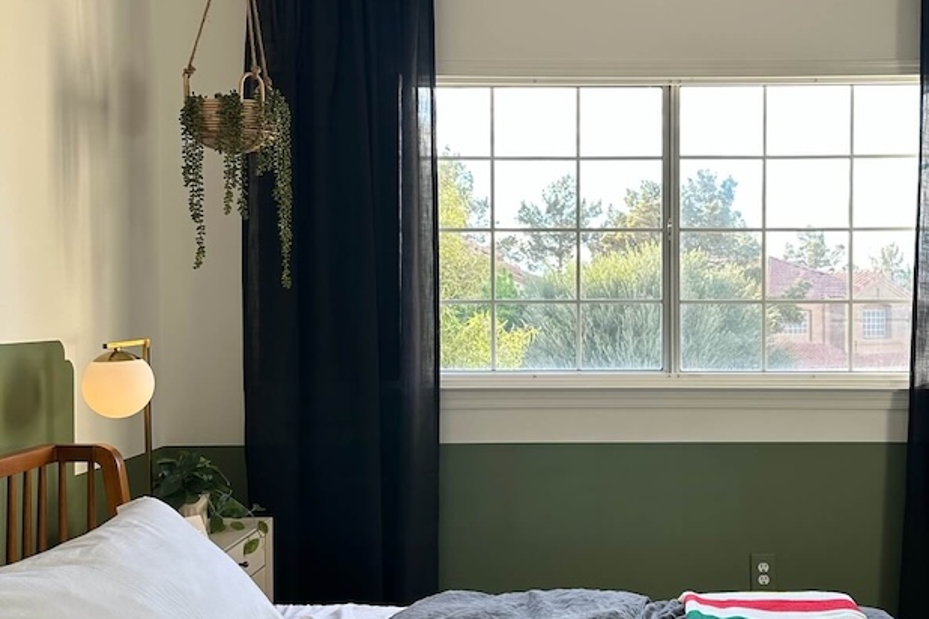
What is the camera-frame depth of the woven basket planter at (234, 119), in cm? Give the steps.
Opposite edges: (181, 117), (275, 117)
True size parallel to the image plane: about 28.3 cm
Apparent size = 275 - 181 = 94 px
Focal length: about 1200 px
Distance = focal length * true size / apparent size = 1200 * 28.3 / 94 = 361.3 cm
